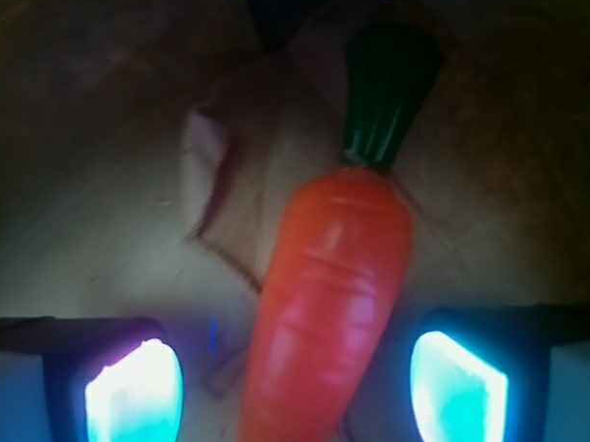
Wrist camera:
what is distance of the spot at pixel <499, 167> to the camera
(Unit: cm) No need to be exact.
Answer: About 8 centimetres.
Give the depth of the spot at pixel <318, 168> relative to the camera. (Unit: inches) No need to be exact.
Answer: It's 3 inches away.
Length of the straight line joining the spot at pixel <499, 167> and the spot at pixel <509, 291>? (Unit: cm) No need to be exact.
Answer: I get 3 centimetres.
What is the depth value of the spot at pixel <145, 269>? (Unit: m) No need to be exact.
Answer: It's roughly 0.09 metres from the lens.
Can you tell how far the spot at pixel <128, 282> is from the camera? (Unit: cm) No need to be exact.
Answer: About 9 centimetres from the camera.
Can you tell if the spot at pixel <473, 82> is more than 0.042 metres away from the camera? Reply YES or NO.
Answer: YES
